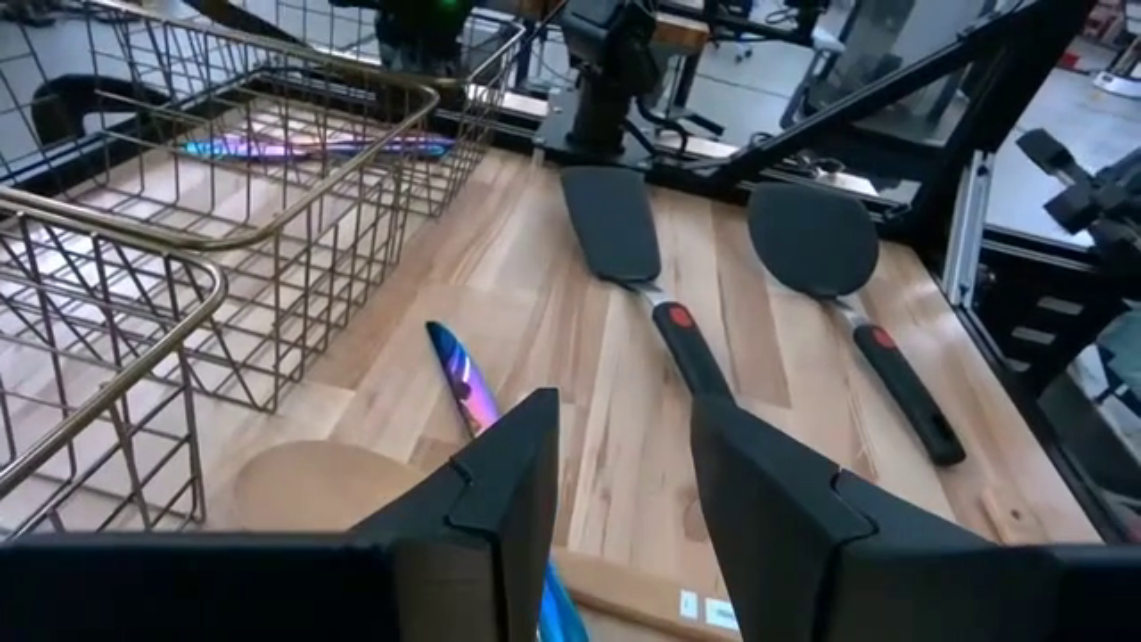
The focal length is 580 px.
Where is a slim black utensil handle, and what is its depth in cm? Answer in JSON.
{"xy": [885, 357], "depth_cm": 43.0}
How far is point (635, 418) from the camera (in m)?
0.365
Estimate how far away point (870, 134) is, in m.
0.621
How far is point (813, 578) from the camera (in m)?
0.064
